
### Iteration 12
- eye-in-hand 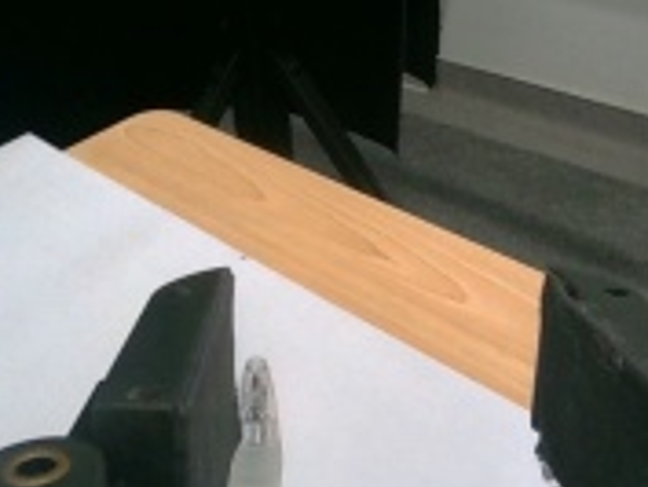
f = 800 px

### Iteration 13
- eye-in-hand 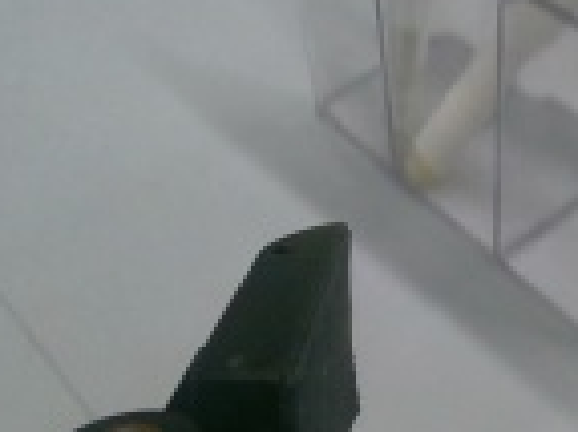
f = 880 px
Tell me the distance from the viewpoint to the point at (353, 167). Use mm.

About 253 mm.

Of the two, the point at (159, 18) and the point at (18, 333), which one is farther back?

The point at (159, 18).

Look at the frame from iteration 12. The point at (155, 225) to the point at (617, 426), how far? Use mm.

About 352 mm.

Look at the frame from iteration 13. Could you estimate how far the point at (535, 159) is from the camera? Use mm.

About 179 mm.

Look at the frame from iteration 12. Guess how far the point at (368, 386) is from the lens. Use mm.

About 320 mm.

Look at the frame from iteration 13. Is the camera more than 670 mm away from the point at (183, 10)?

No.

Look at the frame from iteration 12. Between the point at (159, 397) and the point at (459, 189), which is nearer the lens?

The point at (159, 397).

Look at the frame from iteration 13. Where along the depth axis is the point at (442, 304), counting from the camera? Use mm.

About 216 mm.

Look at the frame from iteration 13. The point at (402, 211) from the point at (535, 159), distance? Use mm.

About 65 mm.

